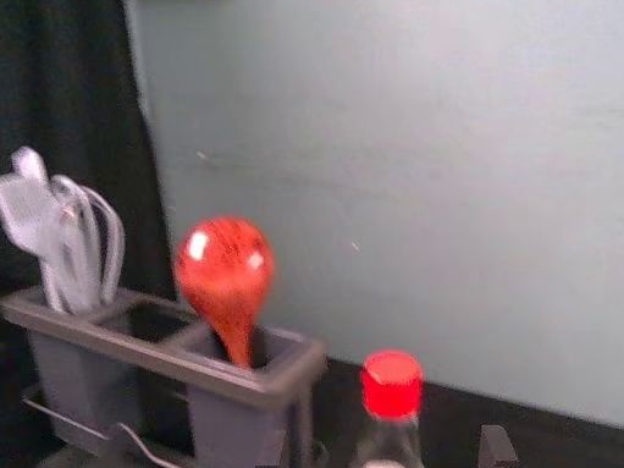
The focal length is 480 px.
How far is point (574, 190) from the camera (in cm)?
69.8
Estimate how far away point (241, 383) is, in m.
0.249
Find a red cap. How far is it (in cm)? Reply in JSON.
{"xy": [391, 372], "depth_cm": 24.4}
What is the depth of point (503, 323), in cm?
80.8
